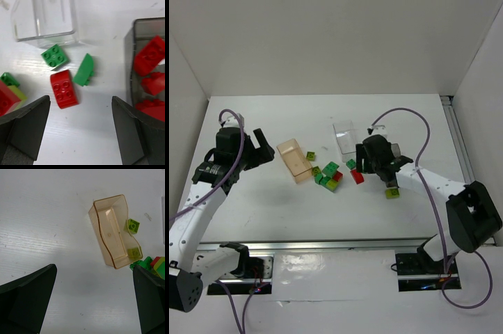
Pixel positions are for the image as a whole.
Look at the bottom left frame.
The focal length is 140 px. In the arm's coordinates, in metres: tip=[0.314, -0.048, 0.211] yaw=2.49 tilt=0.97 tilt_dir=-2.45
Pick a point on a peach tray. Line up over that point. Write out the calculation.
Peach tray: at (113, 230)
Spot straight below the gripper: (70, 263)
Error right in the picture ~ 0.115 m
Error up in the picture ~ 0.089 m
Picture right, in the arm's axes = (cos(yaw), sin(yaw)) = (cos(2.49), sin(2.49)) = (-0.795, 0.606)
Picture up, in the arm's axes = (-sin(yaw), cos(yaw)) = (-0.606, -0.795)
Move = error right * picture right + error up * picture up = 0.115 * (-0.795, 0.606) + 0.089 * (-0.606, -0.795) = (-0.145, -0.001) m
New position = tip + move = (0.314, -0.048) + (-0.145, -0.001) = (0.169, -0.049) m
Length of the move = sqrt((-0.145)**2 + (-0.001)**2) = 0.145 m
Lined up before moving (within 0.02 m)? 0.145 >= 0.02, so no
